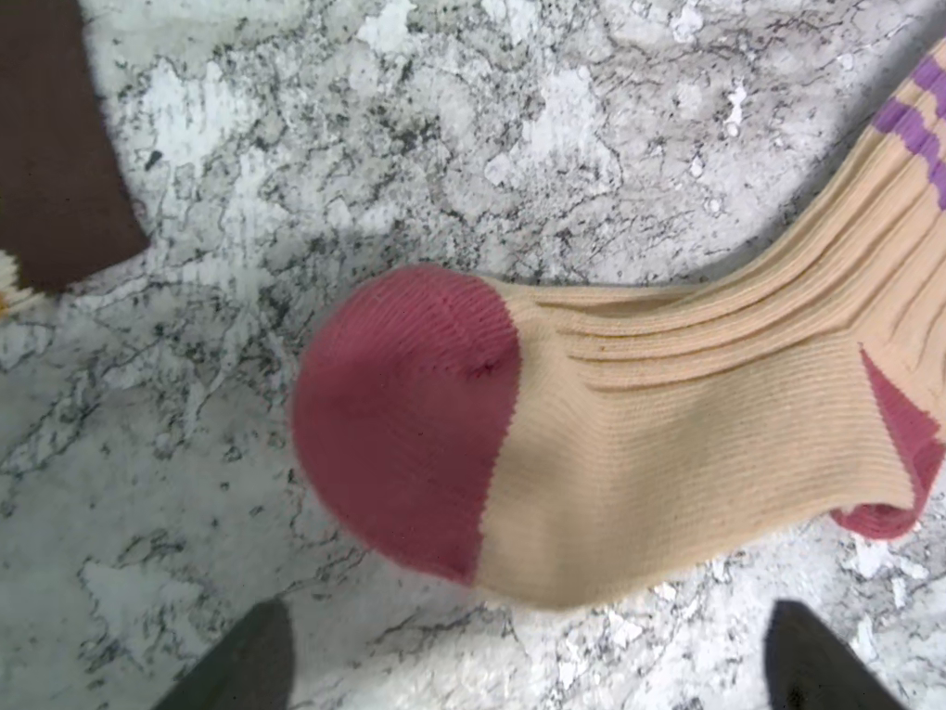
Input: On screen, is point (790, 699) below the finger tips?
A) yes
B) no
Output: A
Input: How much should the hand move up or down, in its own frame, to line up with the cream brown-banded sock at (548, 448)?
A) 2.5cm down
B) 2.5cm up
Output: A
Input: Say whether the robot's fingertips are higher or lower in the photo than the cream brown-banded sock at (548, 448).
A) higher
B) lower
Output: B
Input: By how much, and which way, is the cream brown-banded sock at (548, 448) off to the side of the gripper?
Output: 0.9cm right
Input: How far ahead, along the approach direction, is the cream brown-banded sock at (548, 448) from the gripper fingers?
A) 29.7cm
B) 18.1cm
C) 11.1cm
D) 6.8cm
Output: D
